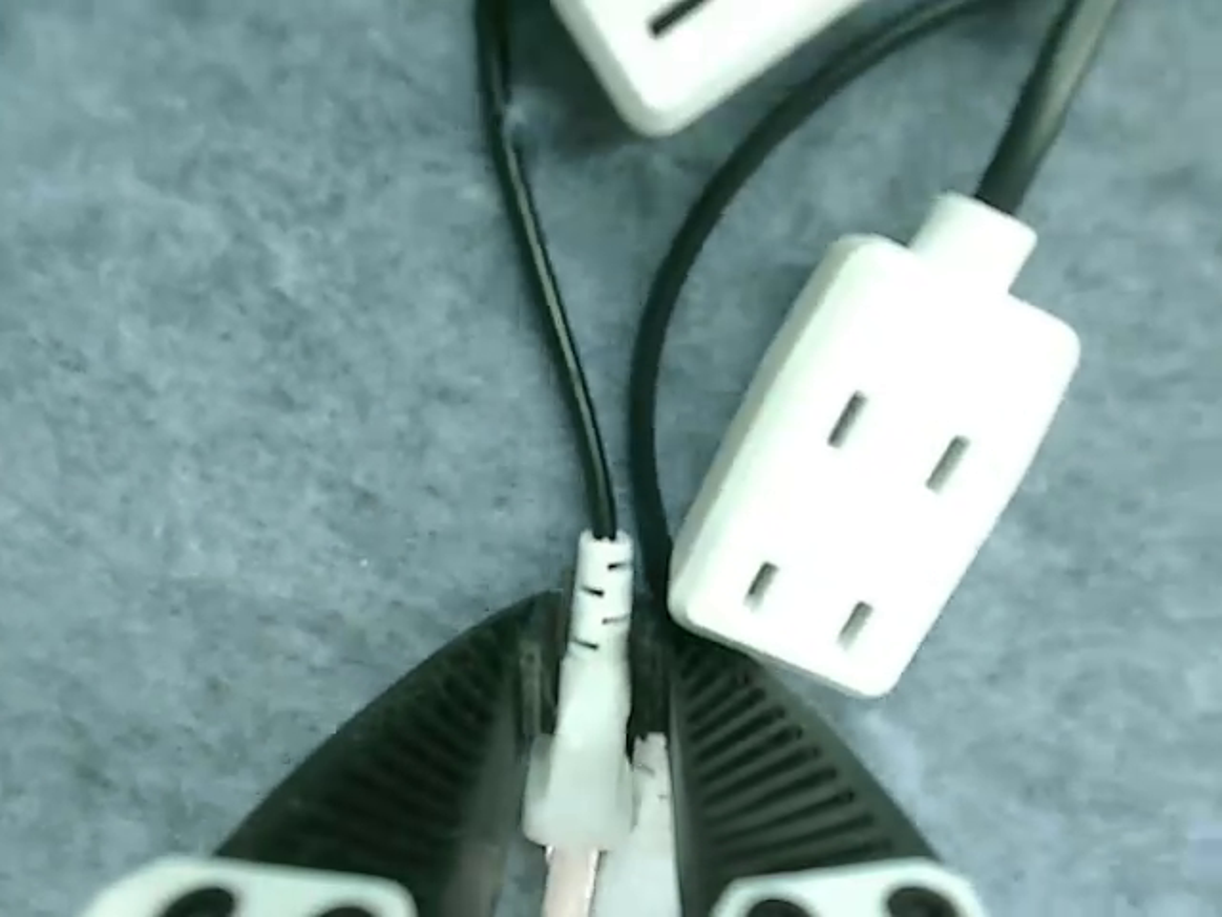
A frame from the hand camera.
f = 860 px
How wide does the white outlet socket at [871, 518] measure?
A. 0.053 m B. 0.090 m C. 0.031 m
C. 0.031 m
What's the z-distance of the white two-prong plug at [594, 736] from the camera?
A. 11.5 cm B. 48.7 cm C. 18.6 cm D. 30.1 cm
A. 11.5 cm
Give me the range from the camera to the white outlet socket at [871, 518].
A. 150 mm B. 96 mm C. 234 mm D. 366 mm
B. 96 mm
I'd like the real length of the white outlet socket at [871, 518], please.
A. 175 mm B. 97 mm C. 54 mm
C. 54 mm
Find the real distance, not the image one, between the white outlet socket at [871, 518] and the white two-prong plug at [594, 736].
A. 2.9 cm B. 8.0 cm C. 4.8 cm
C. 4.8 cm
